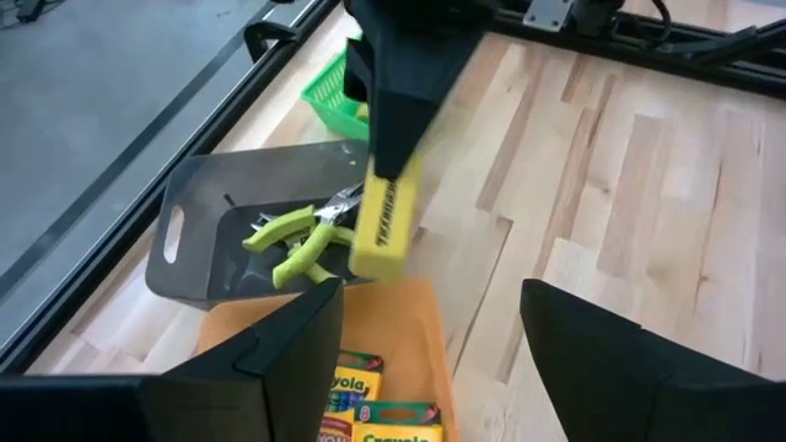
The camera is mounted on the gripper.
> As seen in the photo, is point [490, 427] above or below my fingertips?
below
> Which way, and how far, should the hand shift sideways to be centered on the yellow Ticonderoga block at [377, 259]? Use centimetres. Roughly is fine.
2 to the left
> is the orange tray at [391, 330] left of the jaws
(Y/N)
Y
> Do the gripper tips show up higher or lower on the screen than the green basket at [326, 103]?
lower
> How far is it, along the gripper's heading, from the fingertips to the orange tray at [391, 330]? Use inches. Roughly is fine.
8
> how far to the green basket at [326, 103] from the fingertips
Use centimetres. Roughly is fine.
40
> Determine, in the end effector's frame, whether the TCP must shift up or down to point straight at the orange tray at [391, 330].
down
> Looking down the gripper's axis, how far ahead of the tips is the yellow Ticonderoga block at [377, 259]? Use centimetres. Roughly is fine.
5
